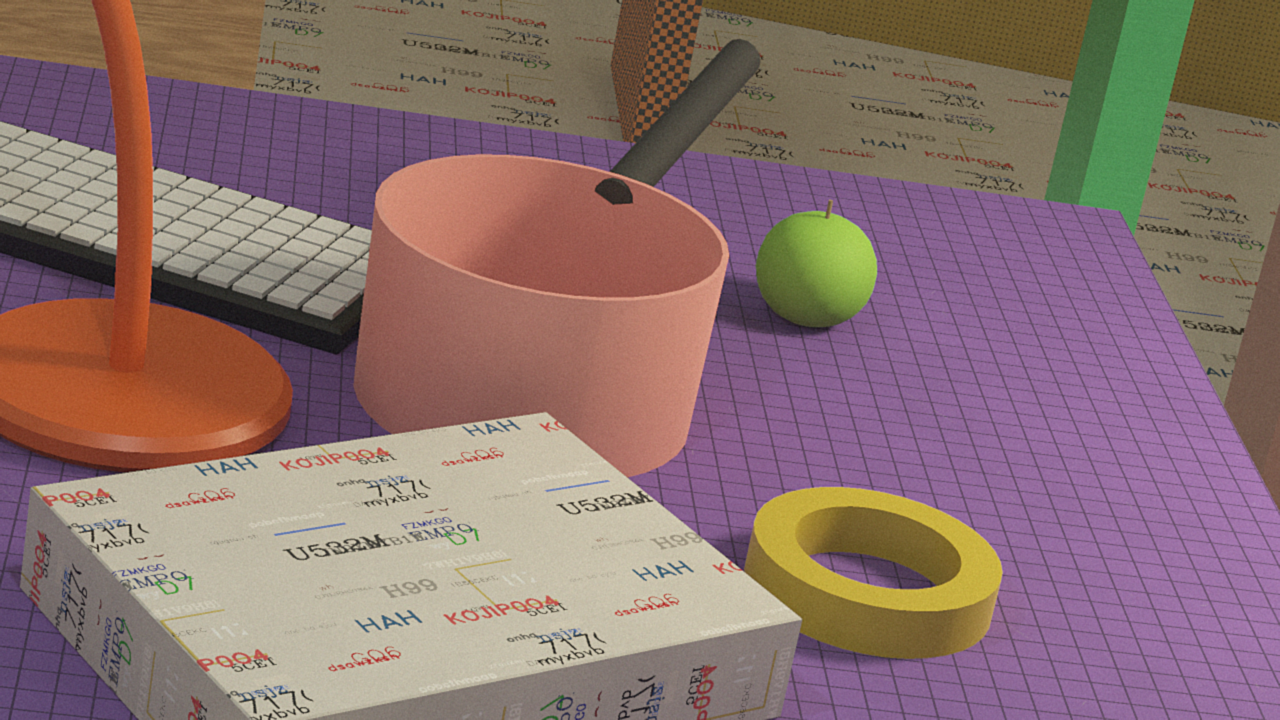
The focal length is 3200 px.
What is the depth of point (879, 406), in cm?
162.6
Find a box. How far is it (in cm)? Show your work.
Position in the image: (404, 586)
Edge pixels: (22, 566), (736, 566)
Apparent span = 736 - 22 = 714 px
Actual span: about 29.4 cm
Depth = focal length * actual span / apparent span = 3200 * 29.4 / 714 = 131.8 cm
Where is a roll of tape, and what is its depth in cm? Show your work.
Position in the image: (868, 606)
Edge pixels: (750, 542), (994, 603)
Apparent span = sqrt((994 - 750)^2 + (603 - 542)^2) = 252 px
Actual span: about 11.1 cm
Depth = focal length * actual span / apparent span = 3200 * 11.1 / 252 = 141.0 cm
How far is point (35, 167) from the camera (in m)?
1.67
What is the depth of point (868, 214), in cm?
187.0
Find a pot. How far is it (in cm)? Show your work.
Position in the image: (559, 243)
Edge pixels: (374, 207), (726, 264)
Apparent span = sqrt((726 - 374)^2 + (264 - 207)^2) = 357 px
Actual span: about 17.1 cm
Depth = focal length * actual span / apparent span = 3200 * 17.1 / 357 = 153.3 cm
